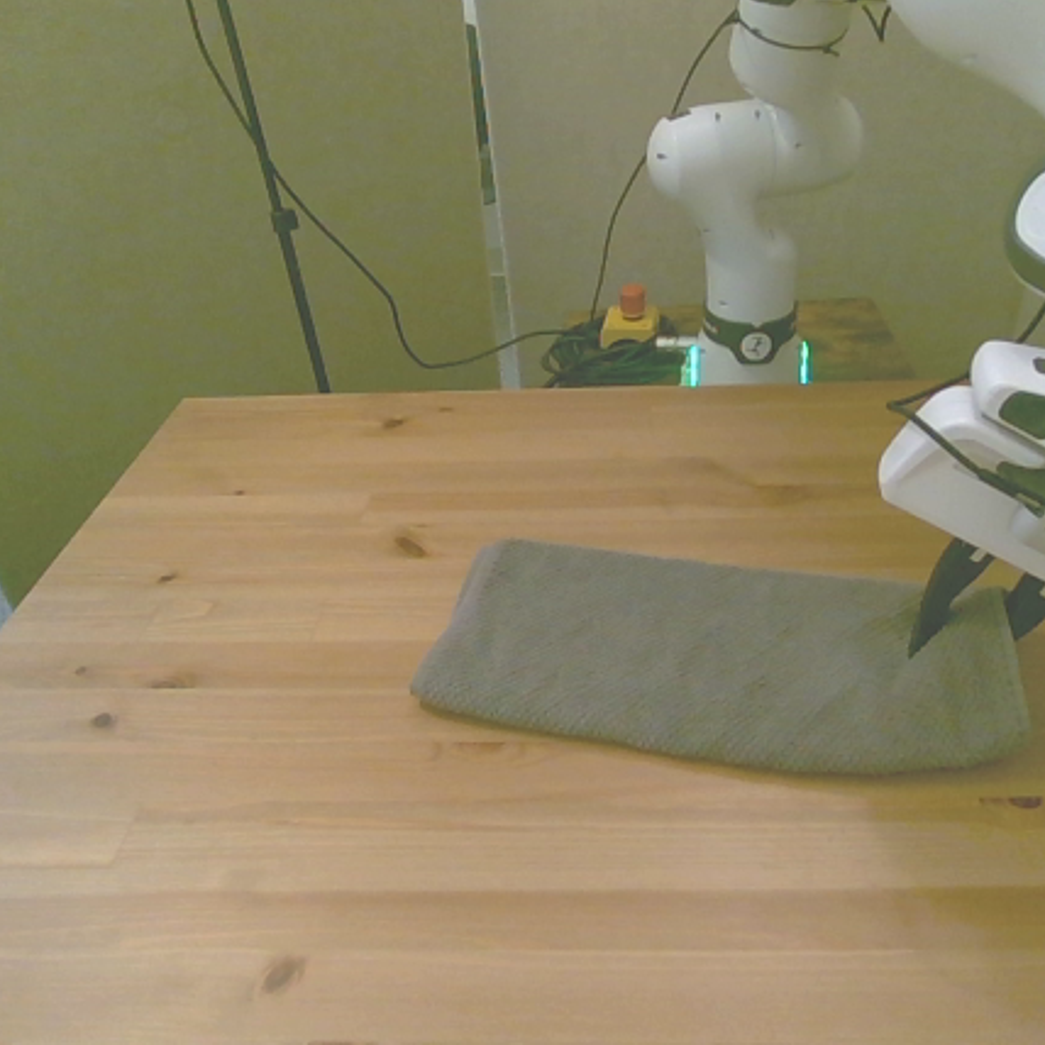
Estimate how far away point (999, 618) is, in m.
0.59
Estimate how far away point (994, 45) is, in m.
0.64
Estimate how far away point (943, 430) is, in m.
0.53
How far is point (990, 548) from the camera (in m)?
0.57
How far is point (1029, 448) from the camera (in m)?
0.52
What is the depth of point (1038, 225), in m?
0.53
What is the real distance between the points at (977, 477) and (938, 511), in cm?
3.1
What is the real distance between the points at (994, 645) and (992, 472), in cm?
12.5
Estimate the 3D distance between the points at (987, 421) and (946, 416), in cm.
2.1
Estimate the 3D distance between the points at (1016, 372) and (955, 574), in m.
0.14
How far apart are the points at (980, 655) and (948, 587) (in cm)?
5.4
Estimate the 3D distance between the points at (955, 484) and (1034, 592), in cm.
8.9
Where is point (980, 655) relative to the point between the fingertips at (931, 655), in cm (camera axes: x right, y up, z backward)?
2.3, 0.5, 2.3
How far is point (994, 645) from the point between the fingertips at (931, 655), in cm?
4.3
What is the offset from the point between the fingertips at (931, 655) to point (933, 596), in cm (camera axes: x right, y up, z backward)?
-1.0, 4.3, 3.3
